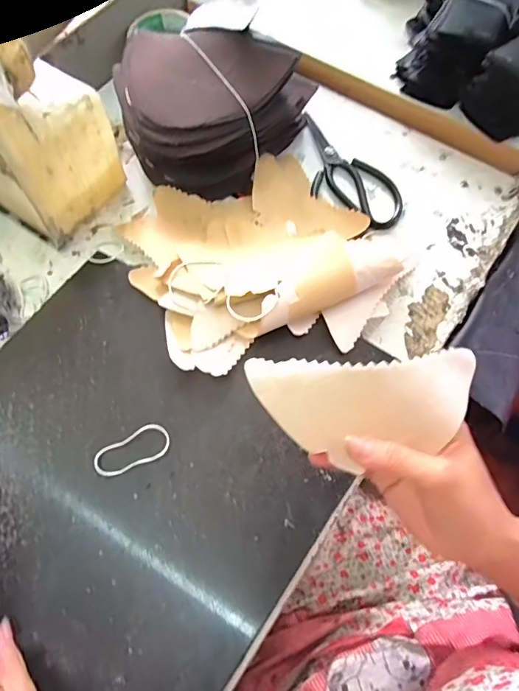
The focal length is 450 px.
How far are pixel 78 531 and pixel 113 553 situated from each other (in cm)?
3.6

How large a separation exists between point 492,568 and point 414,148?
1.514 ft

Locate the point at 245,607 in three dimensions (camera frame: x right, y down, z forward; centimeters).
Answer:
(-1.1, 20.8, 35.7)

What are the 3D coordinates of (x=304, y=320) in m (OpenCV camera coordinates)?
(0.044, -0.025, 0.440)

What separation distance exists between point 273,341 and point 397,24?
47.0cm

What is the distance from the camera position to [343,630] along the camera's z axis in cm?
39.0

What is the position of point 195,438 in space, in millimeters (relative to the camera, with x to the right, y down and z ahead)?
(-57, 83, 403)

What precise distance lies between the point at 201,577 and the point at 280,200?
1.271 ft

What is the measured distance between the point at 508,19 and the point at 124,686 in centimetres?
72.4

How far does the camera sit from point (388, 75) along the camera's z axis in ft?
1.828

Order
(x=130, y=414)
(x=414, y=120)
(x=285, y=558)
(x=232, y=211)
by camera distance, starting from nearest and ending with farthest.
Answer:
(x=285, y=558) → (x=130, y=414) → (x=232, y=211) → (x=414, y=120)

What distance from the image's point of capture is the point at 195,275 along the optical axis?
0.449 metres

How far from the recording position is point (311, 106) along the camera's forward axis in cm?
56.2

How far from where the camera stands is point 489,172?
20.64 inches

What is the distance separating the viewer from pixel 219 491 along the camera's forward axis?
0.387 meters

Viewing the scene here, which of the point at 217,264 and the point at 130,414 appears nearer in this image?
the point at 130,414

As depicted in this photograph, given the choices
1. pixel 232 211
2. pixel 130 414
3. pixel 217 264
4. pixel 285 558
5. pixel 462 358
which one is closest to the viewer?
pixel 462 358

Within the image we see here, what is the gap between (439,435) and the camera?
0.267m

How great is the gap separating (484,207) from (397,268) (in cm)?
15.9

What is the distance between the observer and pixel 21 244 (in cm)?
49.5

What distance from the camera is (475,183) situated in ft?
1.724

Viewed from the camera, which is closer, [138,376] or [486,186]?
[138,376]
